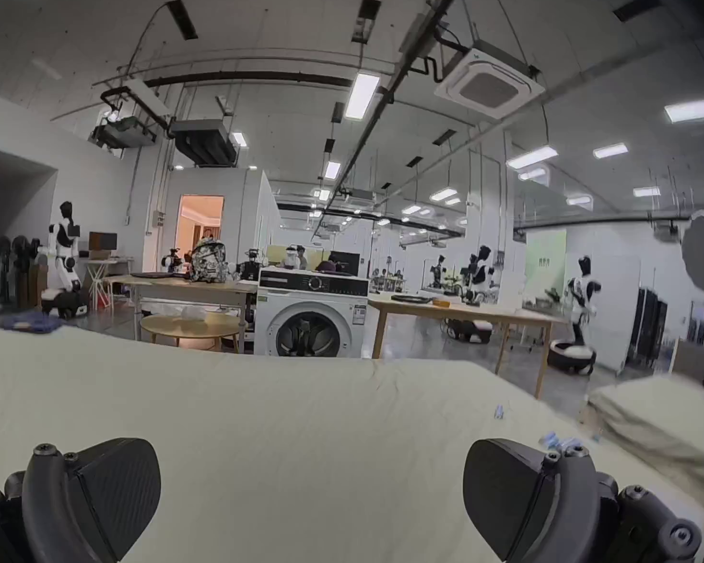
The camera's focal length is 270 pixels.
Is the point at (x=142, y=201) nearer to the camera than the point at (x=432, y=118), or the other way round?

The point at (x=142, y=201)

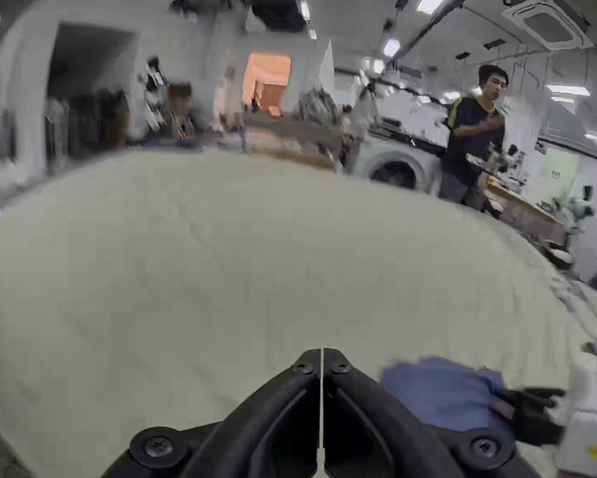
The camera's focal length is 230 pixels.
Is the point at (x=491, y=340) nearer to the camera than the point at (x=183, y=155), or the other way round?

The point at (x=491, y=340)

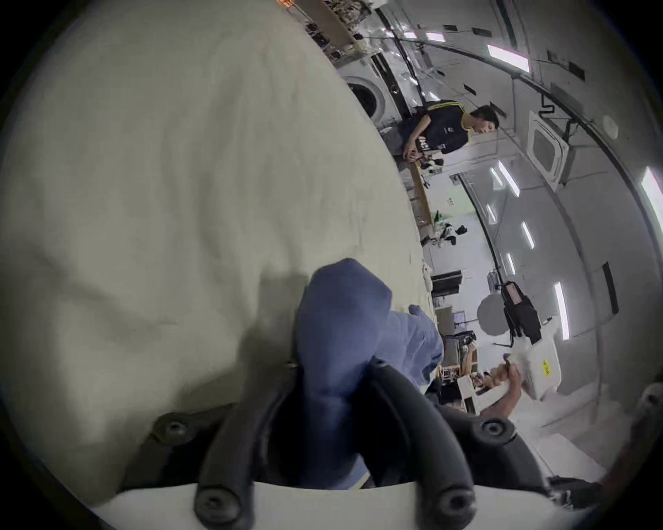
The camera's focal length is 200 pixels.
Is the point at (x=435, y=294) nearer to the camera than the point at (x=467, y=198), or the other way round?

The point at (x=467, y=198)

